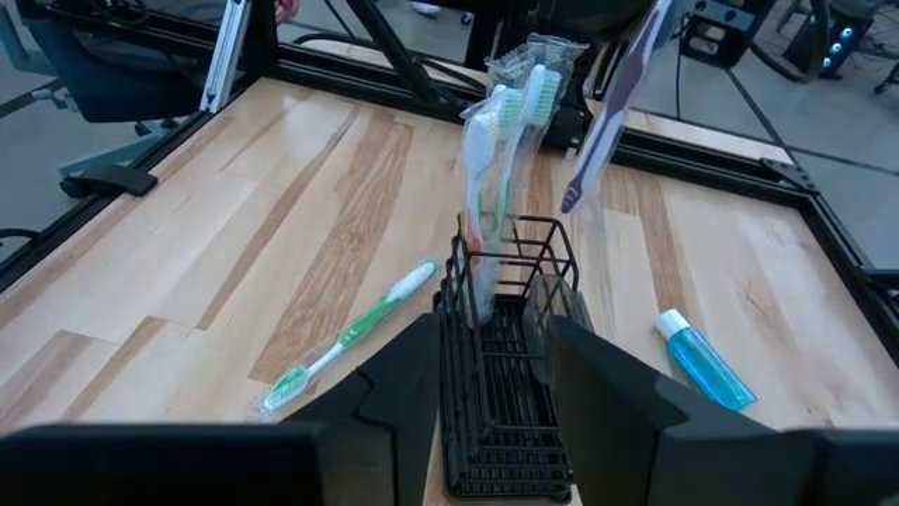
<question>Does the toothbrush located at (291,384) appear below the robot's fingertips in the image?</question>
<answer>Yes.</answer>
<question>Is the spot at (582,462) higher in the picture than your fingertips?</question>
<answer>No.</answer>
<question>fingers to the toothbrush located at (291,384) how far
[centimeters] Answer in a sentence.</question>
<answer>Measured at the fingertips, my distance to the toothbrush located at (291,384) is 23.6 centimeters.</answer>
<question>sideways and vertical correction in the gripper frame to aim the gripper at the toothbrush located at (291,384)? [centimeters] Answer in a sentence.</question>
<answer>The sideways and vertical offset from the gripper's axis to the toothbrush located at (291,384) is 11.6 centimeters left and 13.1 centimeters down.</answer>
